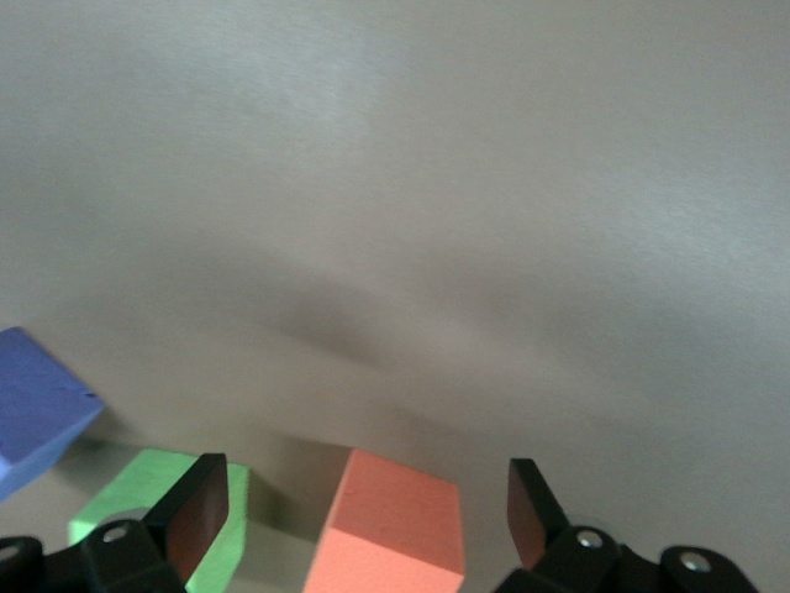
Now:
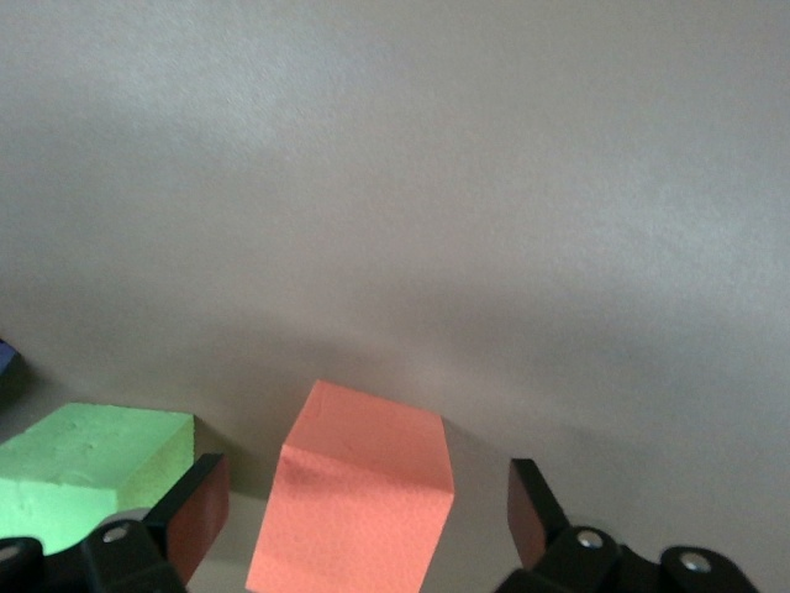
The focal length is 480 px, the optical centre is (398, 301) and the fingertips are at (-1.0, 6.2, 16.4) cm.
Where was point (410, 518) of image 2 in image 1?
[427, 591]
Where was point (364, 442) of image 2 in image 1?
[393, 521]
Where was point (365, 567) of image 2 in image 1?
out of view
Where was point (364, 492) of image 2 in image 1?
[391, 570]
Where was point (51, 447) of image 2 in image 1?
[138, 498]
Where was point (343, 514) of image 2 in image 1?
[375, 583]
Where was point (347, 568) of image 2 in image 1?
out of view
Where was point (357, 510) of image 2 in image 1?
[385, 582]
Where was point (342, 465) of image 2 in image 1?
[374, 545]
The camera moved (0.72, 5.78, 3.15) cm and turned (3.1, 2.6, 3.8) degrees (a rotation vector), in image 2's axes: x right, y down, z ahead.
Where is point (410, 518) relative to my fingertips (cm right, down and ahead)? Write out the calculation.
Match in image 1: (427, 591)
Lens distortion: small
Corrected for the turn = (427, 591) rotated by (-3.1, -2.6, -3.8) degrees = (426, 625)
Shift in y = 625 - 518 = 107 px
Pixels from centre = 625 - 301 = 324 px
Depth = (focal length * move down - pixels from centre * move ahead) / shift = (480 * 5.78 - 324 * 3.15) / 107 = (2774.4 - 1020.6) / 107 = 1753.8 / 107 = 16.4 cm
Right of the camera = (x - centre x) * depth / focal length = (410 - 398) * 16.4 / 480 = 0.4 cm
Down from the camera = (y - centre y) * depth / focal length = (518 - 301) * 16.4 / 480 = 7.4 cm
Offset = (right, down, depth) - fingertips = (0.4, 7.4, 16.4) - (-1.0, 6.2, 16.4) = (1.4, 1.2, 0.0) cm
Would the fingertips close on that exact spot? maybe
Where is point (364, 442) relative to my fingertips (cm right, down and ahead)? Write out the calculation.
Match in image 1: (393, 521)
Lens distortion: small
Corrected for the turn = (393, 521) rotated by (-3.1, -2.6, -3.8) degrees = (387, 554)
Shift in y = 554 - 442 = 112 px
Pixels from centre = 554 - 301 = 253 px
Depth = (focal length * move down - pixels from centre * move ahead) / shift = (480 * 5.78 - 253 * 3.15) / 112 = (2774.4 - 796.95) / 112 = 1977.45 / 112 = 17.7 cm
Right of the camera = (x - centre x) * depth / focal length = (364 - 398) * 17.7 / 480 = -1.3 cm
Down from the camera = (y - centre y) * depth / focal length = (442 - 301) * 17.7 / 480 = 5.2 cm
Offset = (right, down, depth) - fingertips = (-1.3, 5.2, 17.7) - (-1.0, 6.2, 16.4) = (-0.3, -1.0, 1.3) cm
Would the fingertips close on that exact spot? maybe
